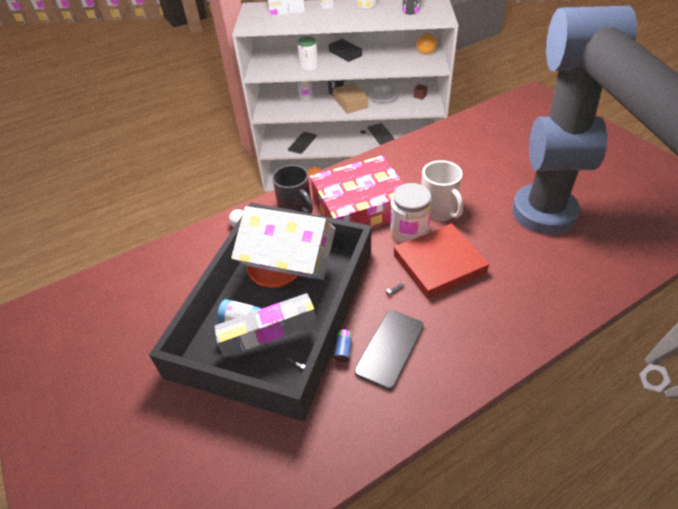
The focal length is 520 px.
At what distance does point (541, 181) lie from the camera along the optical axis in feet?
3.339

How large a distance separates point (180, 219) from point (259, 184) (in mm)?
394

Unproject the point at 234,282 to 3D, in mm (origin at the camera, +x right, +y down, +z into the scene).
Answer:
(-204, 55, 1015)

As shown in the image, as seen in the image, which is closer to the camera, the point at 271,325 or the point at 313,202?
the point at 271,325

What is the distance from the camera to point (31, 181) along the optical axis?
8.253ft

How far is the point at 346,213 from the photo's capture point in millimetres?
1046

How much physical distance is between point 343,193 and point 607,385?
1.151 meters

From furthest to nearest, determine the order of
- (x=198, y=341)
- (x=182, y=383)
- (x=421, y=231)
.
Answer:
(x=421, y=231) > (x=198, y=341) > (x=182, y=383)

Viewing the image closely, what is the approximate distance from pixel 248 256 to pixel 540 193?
59.2 centimetres

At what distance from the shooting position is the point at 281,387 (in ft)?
2.546

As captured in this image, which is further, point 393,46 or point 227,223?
point 393,46

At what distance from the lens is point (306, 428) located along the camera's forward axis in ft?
2.656

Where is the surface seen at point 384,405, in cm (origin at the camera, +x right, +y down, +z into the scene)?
(7.3, 24.2, 82.9)

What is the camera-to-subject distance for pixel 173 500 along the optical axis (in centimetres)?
74.6

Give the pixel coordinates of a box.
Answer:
(357, 192)

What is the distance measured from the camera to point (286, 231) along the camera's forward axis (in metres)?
0.932

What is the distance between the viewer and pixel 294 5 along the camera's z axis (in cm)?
191.7

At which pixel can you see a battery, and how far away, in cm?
(343, 346), 87.7 cm

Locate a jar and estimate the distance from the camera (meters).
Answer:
(410, 212), 0.995 meters

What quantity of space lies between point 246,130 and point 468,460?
173.6 centimetres
